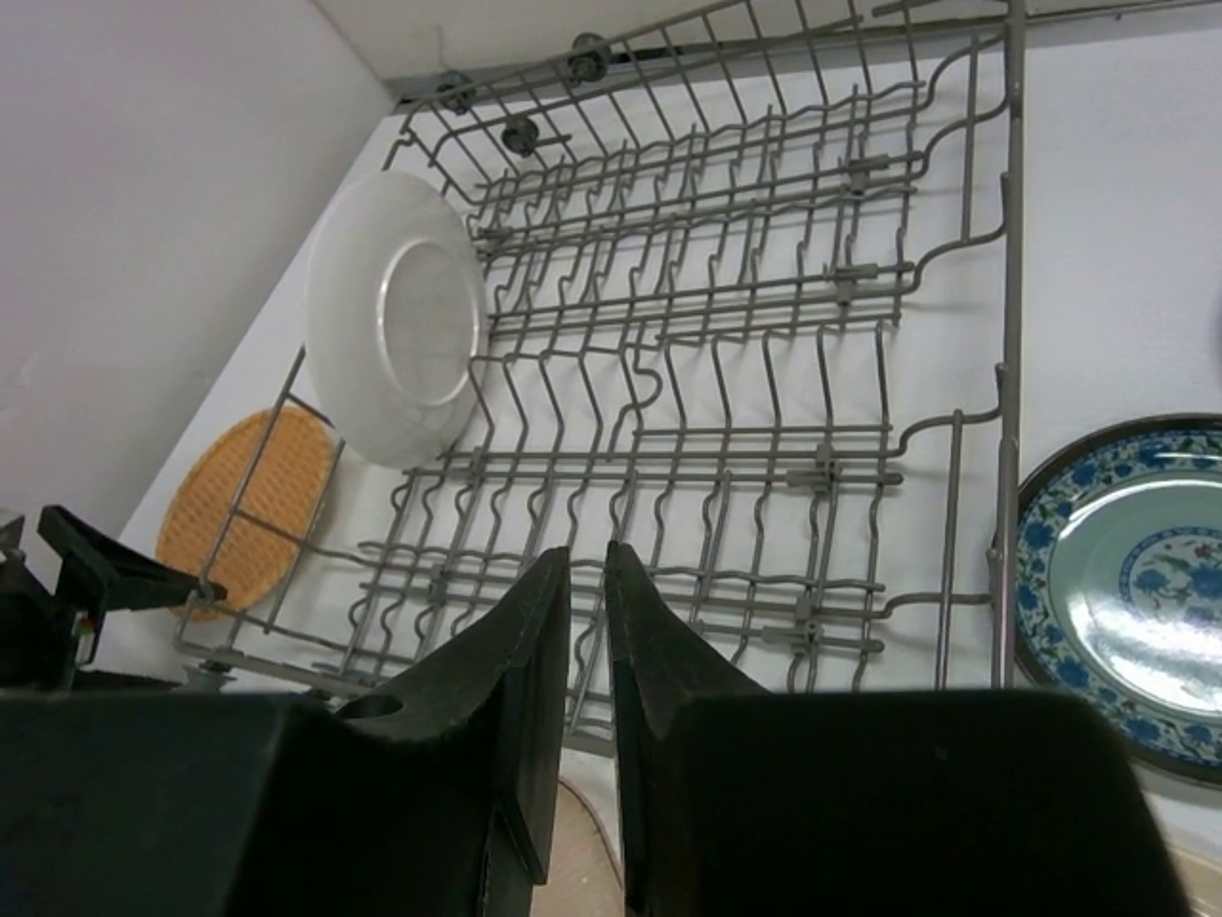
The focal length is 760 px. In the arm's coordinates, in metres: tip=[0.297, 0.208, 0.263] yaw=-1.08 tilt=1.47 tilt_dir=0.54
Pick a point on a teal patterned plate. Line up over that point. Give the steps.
Teal patterned plate: at (1127, 585)
Where the gripper would land: (843, 778)
Offset right in the picture ≈ 0.128 m
Offset up in the picture ≈ 0.061 m
Picture right, in the arm's axes = (cos(yaw), sin(yaw)) = (cos(-1.08), sin(-1.08)) = (0.471, -0.882)
Picture up, in the arm's axes = (-sin(yaw), cos(yaw)) = (0.882, 0.471)
Move = offset right · picture right + offset up · picture up = 0.128 · (0.471, -0.882) + 0.061 · (0.882, 0.471) = (0.114, -0.084) m
Target = tip + move = (0.297, 0.208) + (0.114, -0.084) = (0.411, 0.124) m
Distance to move = √(0.114² + (-0.084)²) = 0.142 m
Already lined up (within 0.02 m)? 0.142 ≥ 0.02, so no
